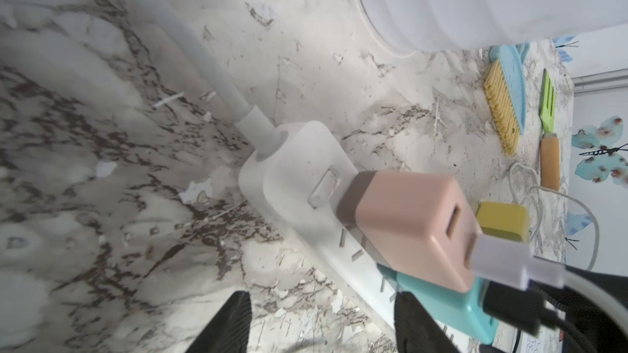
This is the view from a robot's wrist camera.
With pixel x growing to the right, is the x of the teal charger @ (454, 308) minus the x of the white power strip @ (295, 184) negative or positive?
positive
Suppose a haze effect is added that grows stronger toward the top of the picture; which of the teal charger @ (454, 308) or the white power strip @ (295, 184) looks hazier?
the white power strip
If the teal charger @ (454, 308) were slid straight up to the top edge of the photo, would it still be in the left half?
no
